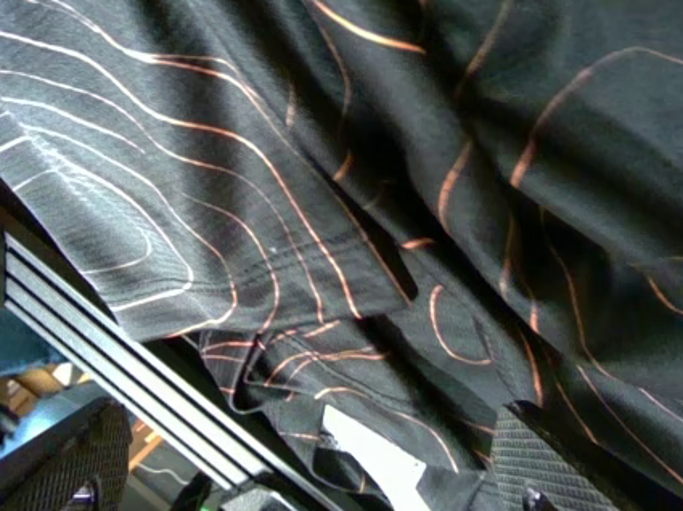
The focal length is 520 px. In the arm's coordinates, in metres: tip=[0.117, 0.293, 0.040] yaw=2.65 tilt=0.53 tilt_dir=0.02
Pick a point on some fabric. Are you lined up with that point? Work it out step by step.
Fabric: pixel (434, 167)
Spot straight below the gripper: (368, 324)
Error right in the picture ≈ 0.008 m
Error up in the picture ≈ 0.042 m
Picture right, in the arm's axes = (cos(yaw), sin(yaw)) = (cos(2.65), sin(2.65)) = (-0.882, 0.472)
Picture up, in the arm's axes = (-sin(yaw), cos(yaw)) = (-0.472, -0.882)
Move = error right × picture right + error up × picture up = 0.008 × (-0.882, 0.472) + 0.042 × (-0.472, -0.882) = (-0.027, -0.033) m
New position = tip + move = (0.117, 0.293) + (-0.027, -0.033) = (0.090, 0.260) m
Distance to move = √((-0.027)² + (-0.033)²) = 0.043 m
Lined up (within 0.02 m)? 0.043 ≥ 0.02, so no
